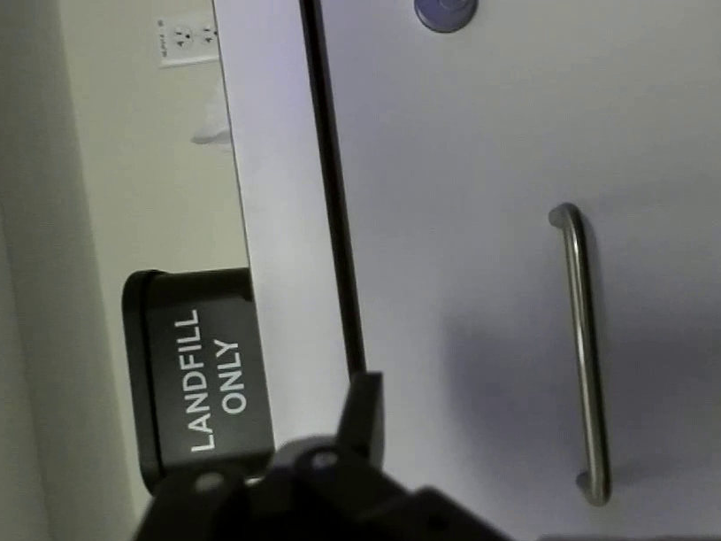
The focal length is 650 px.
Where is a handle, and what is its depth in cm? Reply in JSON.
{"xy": [584, 345], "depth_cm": 23.5}
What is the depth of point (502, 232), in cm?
24.8
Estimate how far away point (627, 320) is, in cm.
24.7
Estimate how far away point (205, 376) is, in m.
0.51
